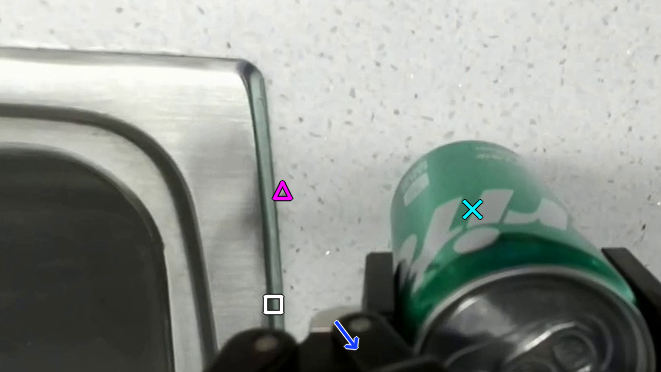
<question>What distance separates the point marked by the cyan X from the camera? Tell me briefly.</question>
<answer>Approximately 6.0 in.</answer>
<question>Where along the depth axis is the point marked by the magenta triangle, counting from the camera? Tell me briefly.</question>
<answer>Maybe 10.2 in.</answer>
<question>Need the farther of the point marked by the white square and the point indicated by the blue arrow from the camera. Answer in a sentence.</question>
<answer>The point marked by the white square is deeper.</answer>
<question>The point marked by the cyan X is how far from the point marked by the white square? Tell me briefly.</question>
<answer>About 5.5 in apart.</answer>
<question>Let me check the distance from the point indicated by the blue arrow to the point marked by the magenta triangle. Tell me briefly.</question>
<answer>5.9 in</answer>
